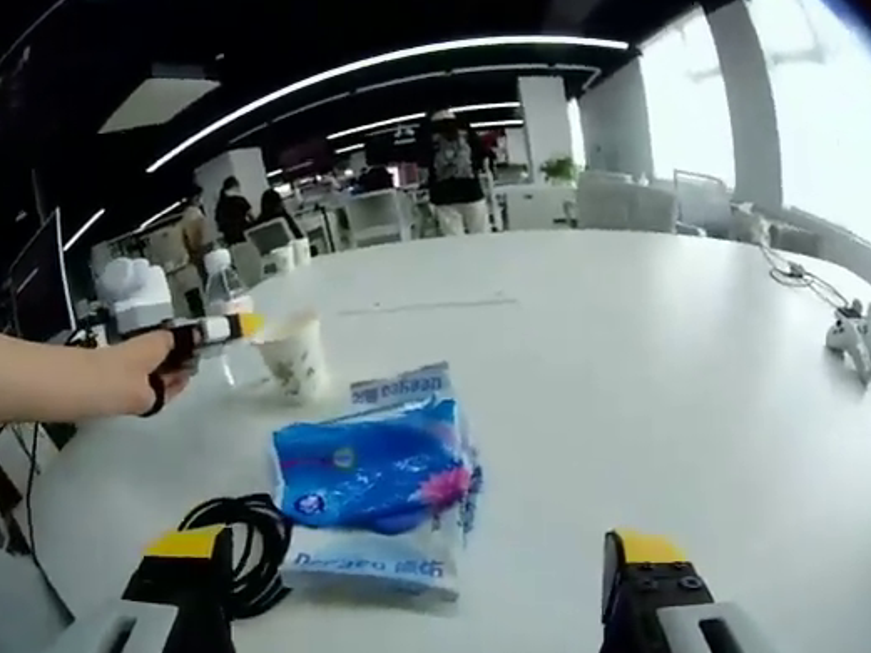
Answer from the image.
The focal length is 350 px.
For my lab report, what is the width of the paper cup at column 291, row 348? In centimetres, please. Roughly 6.0 cm.
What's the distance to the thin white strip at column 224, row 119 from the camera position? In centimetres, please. About 309.1 cm from the camera.
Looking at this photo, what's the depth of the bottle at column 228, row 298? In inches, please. About 14.2 in.
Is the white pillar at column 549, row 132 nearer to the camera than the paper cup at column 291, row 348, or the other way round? That's the paper cup.
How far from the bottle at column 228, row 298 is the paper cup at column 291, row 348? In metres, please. I get 0.120 m.
